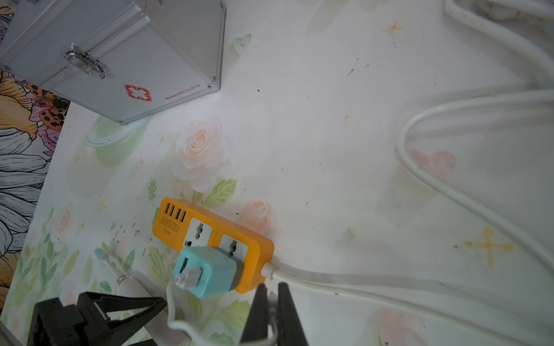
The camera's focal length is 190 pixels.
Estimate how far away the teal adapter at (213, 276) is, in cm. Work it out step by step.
Physical size ≈ 5.7 cm
Endpoints: (179, 255), (233, 289)
Size in pixels = √((233 − 179)² + (289 − 255)²) = 64 px
Depth = focal length × physical size ÷ size in pixels = 190 × 5.7 ÷ 64 = 16.9 cm
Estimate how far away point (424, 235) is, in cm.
16.3
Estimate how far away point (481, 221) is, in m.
0.151
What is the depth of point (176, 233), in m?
0.236
